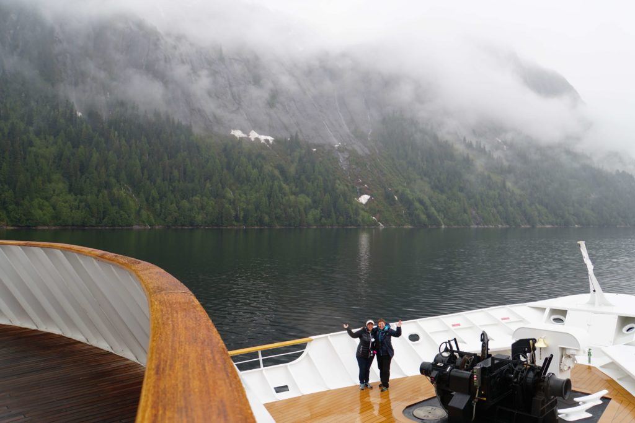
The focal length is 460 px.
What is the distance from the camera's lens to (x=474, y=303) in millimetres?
42125

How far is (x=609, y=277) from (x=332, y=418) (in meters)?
62.1

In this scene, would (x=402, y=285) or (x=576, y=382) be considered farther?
(x=402, y=285)

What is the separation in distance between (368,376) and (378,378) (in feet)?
3.04

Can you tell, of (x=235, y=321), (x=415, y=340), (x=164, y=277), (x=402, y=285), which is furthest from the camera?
(x=402, y=285)

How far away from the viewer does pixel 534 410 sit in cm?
866

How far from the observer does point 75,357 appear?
774 cm

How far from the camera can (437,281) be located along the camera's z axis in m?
54.1

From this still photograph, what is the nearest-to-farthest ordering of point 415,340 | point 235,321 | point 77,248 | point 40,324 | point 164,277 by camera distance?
point 164,277 < point 77,248 < point 40,324 < point 415,340 < point 235,321

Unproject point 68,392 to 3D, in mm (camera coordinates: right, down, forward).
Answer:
(-3374, 2462, 6289)

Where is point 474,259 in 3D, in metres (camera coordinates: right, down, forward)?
(26.97, 8.19, 79.62)

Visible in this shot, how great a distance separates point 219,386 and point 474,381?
7.42m

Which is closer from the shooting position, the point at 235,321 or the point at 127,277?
the point at 127,277

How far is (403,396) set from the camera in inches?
442

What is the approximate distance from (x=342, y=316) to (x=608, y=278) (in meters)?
42.0

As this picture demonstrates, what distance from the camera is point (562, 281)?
185 ft

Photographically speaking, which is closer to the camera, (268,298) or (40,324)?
(40,324)

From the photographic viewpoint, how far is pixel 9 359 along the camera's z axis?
24.6 ft

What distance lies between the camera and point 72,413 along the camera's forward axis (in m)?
5.65

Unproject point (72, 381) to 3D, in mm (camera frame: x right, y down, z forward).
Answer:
(-3544, 2464, 6707)

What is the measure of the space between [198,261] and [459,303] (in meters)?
38.2

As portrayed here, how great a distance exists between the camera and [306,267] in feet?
209

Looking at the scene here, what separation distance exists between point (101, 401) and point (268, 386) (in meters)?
5.83
